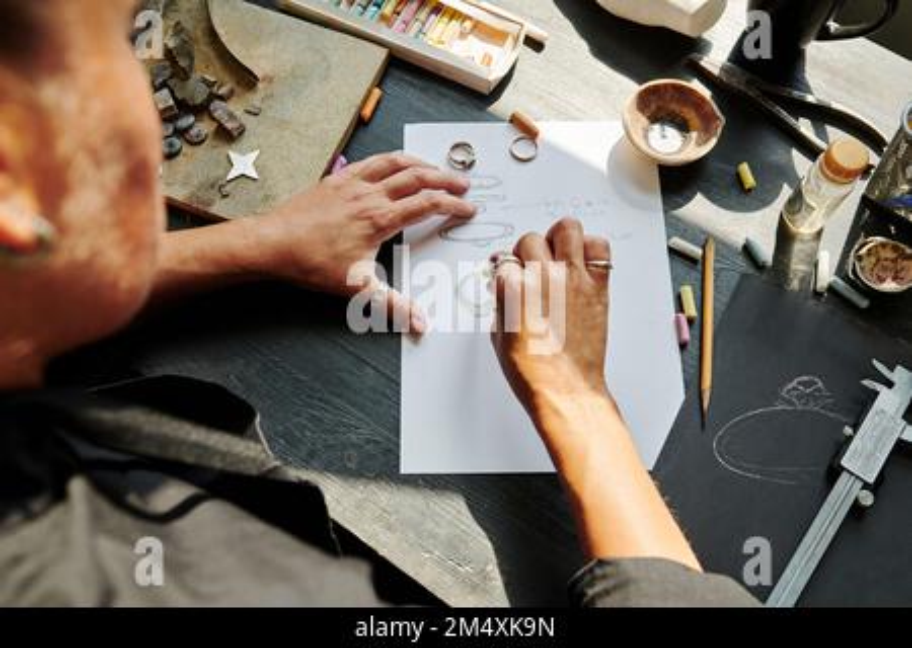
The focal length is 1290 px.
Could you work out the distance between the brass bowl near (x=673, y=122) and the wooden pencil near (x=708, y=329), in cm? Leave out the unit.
18.6
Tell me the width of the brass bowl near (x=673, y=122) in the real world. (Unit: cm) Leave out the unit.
8.2
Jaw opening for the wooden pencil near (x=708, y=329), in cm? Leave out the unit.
0.8
